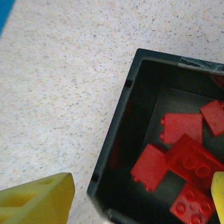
quick check: the black container at (116,154) left or right of the tool tip
Return JSON.

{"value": "left"}

Robot, how far forward along the gripper's pointing direction is the black container at (116,154) from your fingertips (m)? Return JSON.

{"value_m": 0.07}

